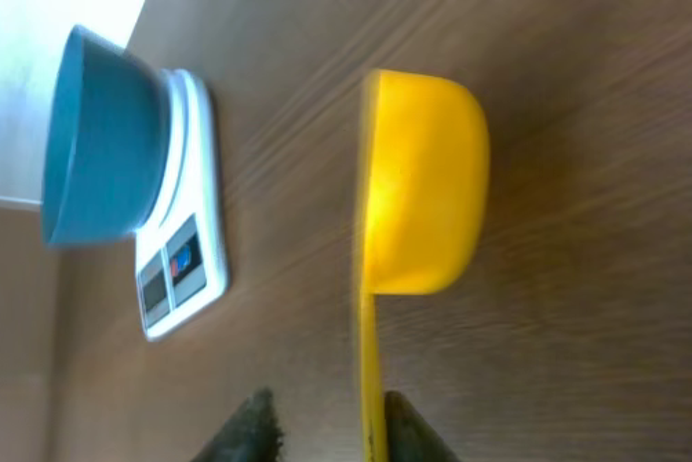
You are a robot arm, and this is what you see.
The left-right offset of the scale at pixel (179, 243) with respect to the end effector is 11.9 cm to the left.
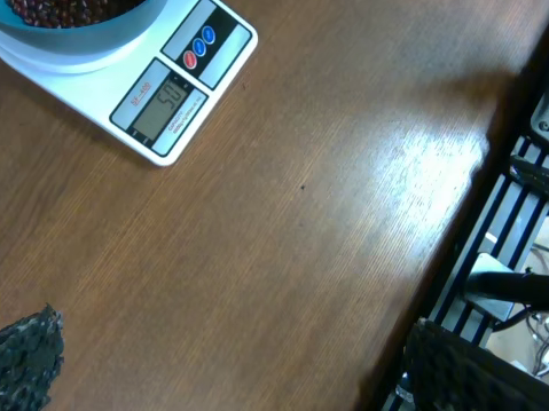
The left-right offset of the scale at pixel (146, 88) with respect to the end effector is 7.8 cm to the left.
